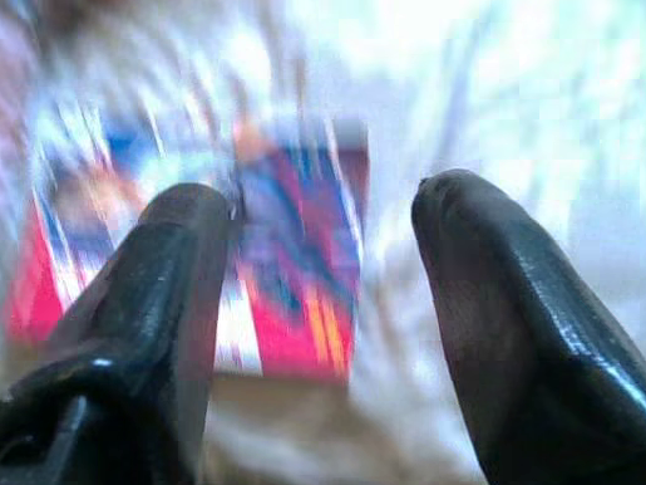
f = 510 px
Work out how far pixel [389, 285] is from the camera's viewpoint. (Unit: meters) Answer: The depth is 0.311 m.
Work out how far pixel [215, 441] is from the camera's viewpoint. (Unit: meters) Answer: The depth is 0.307 m.
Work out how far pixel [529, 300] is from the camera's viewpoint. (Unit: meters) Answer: The depth is 0.061 m.
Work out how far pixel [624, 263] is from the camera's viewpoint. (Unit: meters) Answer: The depth is 0.312 m.
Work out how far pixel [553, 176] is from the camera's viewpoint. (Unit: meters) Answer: The depth is 0.333 m.
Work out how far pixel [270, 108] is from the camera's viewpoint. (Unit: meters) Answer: The depth is 0.353 m.
